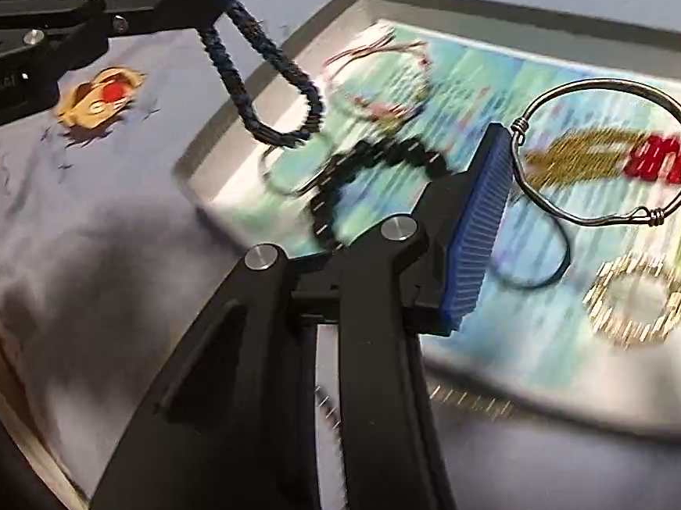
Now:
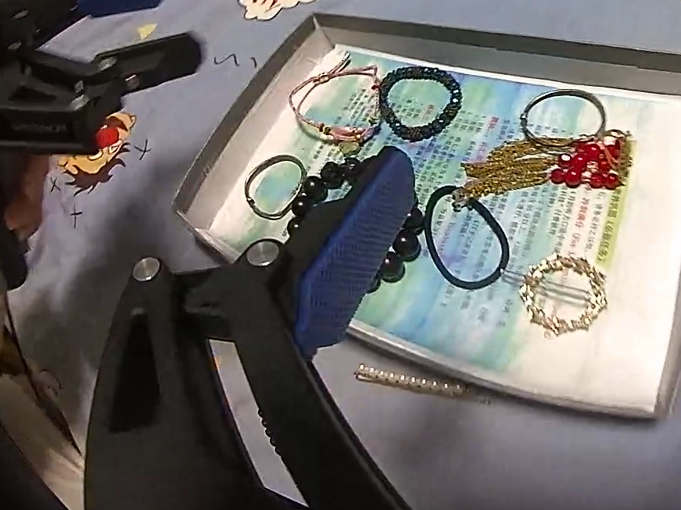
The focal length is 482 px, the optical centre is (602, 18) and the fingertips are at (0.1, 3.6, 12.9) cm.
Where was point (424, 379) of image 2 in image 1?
[466, 393]
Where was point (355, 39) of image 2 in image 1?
[403, 14]
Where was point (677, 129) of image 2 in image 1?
out of view
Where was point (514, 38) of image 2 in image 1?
[588, 21]
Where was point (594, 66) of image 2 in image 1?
[672, 57]
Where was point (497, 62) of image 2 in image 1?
[563, 47]
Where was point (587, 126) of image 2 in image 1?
[662, 119]
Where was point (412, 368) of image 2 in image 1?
[449, 380]
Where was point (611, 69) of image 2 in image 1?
out of view
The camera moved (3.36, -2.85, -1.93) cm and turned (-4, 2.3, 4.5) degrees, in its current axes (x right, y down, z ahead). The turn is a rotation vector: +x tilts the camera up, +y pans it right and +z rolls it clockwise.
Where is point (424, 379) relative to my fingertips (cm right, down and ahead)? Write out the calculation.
Same point in image 1: (466, 393)
Lens distortion: too large to triangulate
Depth by eye ≈ 16.2 cm
Right of the camera ≈ -8.1 cm
Down from the camera ≈ 16.4 cm
Offset = (right, down, depth) - fingertips = (-8.1, 16.4, 16.2) - (0.1, 3.6, 12.9) = (-8.2, 12.8, 3.3) cm
Is that point where the fingertips would close? no
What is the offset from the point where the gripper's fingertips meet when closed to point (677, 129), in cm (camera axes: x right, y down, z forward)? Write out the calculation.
Same point in image 1: out of view, so can't triangulate
Depth by eye ≈ 26.9 cm
Right of the camera ≈ 4.3 cm
Down from the camera ≈ 6.3 cm
Offset = (right, down, depth) - fingertips = (4.3, 6.3, 26.9) - (0.1, 3.6, 12.9) = (4.2, 2.7, 14.0) cm
Is that point where the fingertips would close? no
